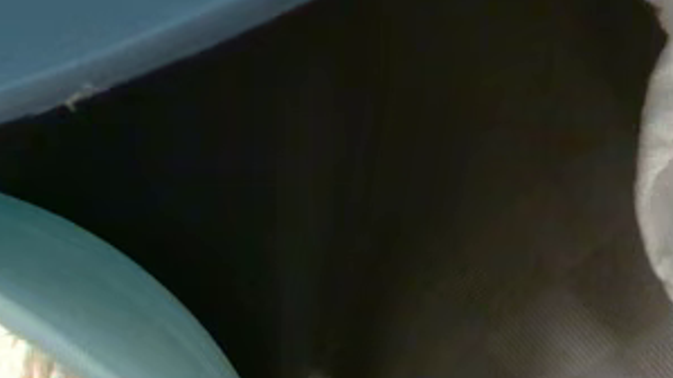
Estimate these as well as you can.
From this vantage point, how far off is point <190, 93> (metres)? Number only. 0.091
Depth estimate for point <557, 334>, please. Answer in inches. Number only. 3.9
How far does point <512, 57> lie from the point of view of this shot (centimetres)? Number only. 9.2
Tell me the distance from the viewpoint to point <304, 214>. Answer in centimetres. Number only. 9.5
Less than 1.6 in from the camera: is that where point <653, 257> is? No
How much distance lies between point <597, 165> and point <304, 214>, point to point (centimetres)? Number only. 3.6
